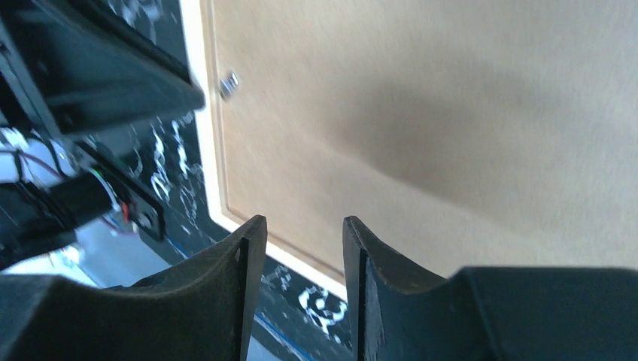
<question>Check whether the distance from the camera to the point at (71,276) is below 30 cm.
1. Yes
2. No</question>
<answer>2.</answer>
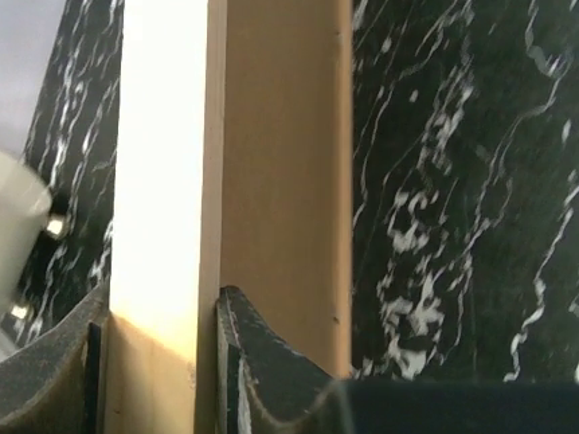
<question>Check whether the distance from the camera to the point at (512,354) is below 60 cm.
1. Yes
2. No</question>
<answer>1.</answer>
